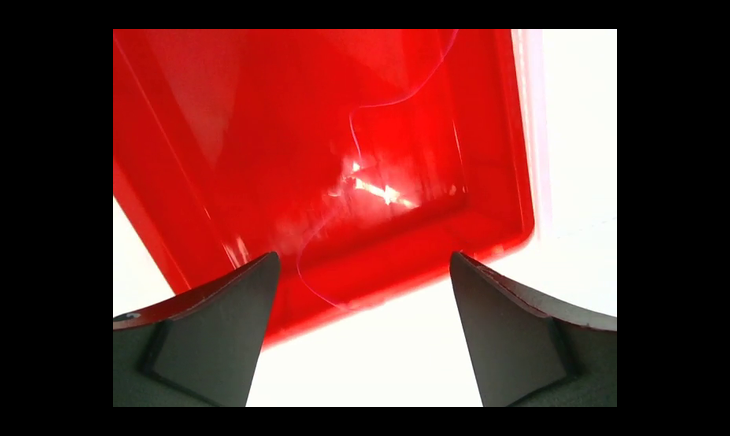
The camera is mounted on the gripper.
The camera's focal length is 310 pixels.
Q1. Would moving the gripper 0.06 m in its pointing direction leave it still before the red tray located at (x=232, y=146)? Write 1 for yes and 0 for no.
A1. 1

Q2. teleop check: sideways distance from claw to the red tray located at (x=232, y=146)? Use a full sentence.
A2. Measured left/right from the fingertips, the red tray located at (x=232, y=146) sits 0.116 m left.

